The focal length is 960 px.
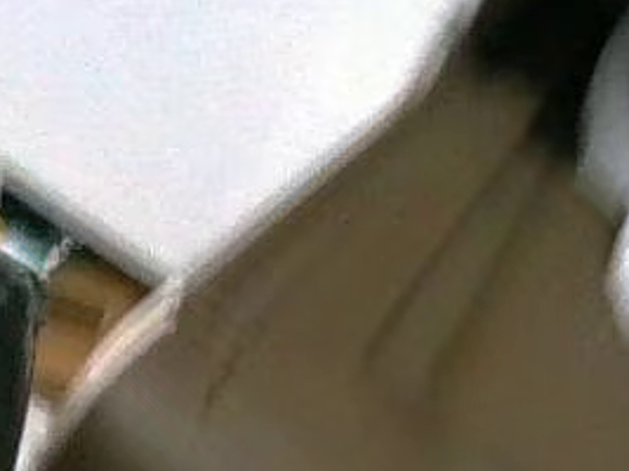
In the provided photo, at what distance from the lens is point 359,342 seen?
0.199 meters

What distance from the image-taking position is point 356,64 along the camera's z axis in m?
0.297

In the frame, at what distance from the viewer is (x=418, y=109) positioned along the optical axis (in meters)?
0.286

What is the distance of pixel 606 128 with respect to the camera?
32.9 centimetres

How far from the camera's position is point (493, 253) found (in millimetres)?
259

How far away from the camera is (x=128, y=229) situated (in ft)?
1.207

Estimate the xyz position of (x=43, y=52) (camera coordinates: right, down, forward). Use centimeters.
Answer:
(-9.7, -6.5, 33.5)

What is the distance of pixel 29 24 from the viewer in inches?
13.03

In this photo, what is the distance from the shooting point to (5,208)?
0.393 meters

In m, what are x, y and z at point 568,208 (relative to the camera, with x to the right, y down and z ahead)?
(0.081, -0.008, 0.307)

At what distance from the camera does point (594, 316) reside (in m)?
0.271

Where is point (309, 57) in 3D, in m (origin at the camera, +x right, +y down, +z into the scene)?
(-0.002, -0.056, 0.300)
